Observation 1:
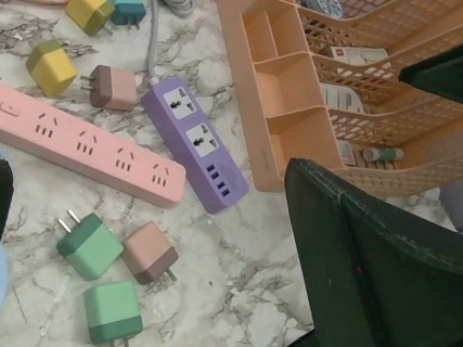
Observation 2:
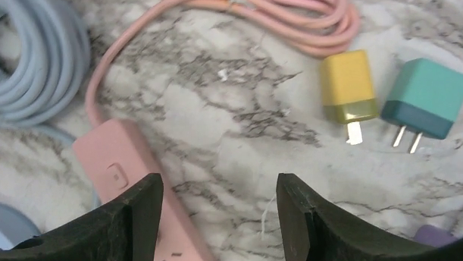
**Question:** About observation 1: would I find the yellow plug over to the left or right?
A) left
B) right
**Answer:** A) left

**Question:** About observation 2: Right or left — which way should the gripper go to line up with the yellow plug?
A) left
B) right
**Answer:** B) right

